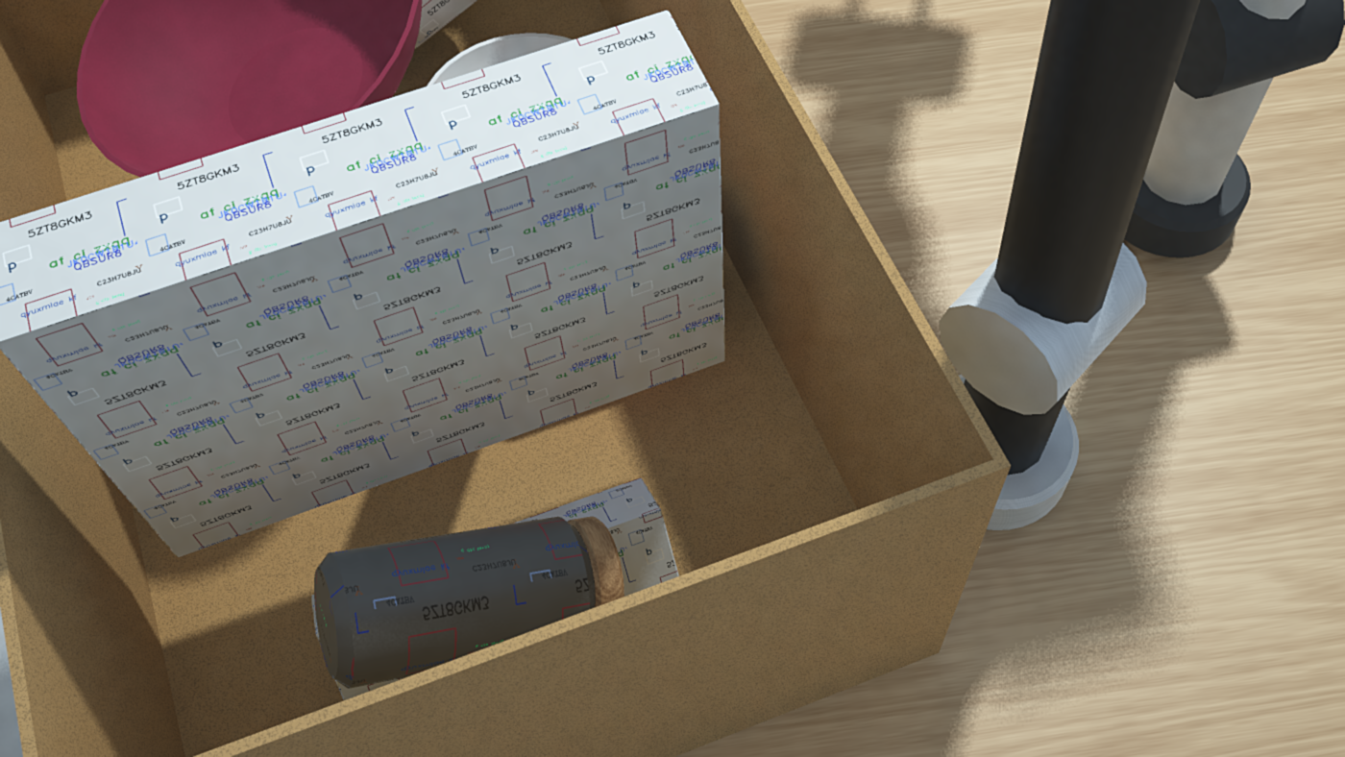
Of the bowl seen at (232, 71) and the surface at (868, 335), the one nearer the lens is the surface at (868, 335).
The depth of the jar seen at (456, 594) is 66.6 centimetres.
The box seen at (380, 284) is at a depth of 58.6 centimetres.
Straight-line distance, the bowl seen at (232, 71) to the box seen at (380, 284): 28.5 centimetres.
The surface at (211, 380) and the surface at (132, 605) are 21.9 centimetres apart.
